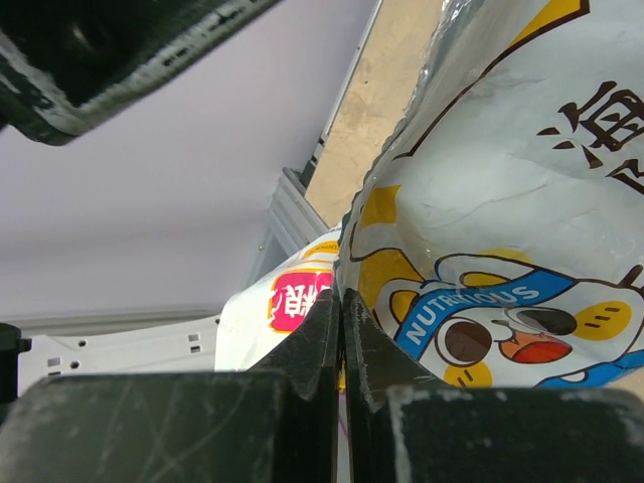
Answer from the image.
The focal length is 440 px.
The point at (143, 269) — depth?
Around 69.5 centimetres
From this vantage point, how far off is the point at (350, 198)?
Around 56.7 centimetres
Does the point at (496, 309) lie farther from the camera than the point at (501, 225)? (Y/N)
Y
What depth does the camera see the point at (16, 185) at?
Around 53.9 centimetres
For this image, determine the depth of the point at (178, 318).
Around 77.9 centimetres
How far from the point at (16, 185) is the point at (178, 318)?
Around 33.3 centimetres
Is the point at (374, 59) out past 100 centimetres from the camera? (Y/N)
N
